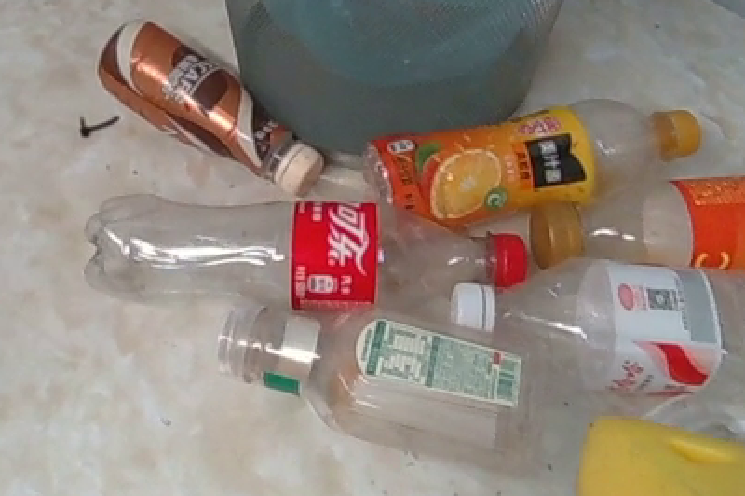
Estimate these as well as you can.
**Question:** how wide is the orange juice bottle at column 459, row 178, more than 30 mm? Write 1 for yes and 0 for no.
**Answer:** 1

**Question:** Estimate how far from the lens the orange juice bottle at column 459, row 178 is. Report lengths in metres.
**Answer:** 0.416 m.

